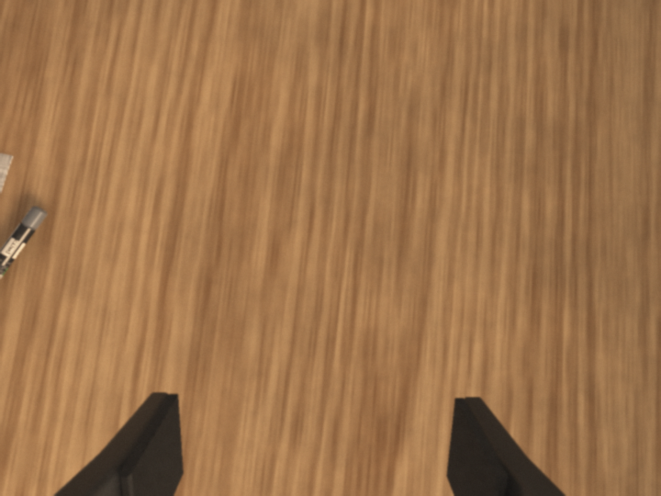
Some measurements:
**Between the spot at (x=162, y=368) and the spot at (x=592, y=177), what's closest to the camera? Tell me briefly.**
Looks like the spot at (x=162, y=368).

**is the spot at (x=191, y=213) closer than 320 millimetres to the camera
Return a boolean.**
true

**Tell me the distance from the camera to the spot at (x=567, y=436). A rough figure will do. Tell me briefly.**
That's 226 millimetres.

